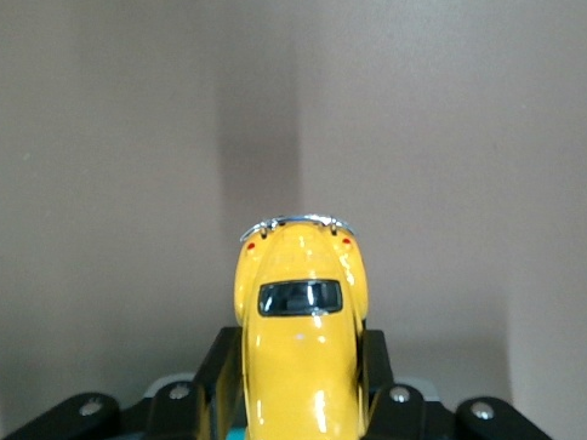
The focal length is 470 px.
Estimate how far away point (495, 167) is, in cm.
29.8
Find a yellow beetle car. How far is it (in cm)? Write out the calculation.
Pixel: (301, 281)
Edge pixels: (243, 344), (358, 344)
Size in the image = 358 - 243 = 115 px
Actual size ≈ 3.6 cm
Distance = focal length * actual size / size in the image = 470 * 3.6 / 115 = 14.7 cm
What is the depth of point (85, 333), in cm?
29.7
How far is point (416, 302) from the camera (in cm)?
30.4
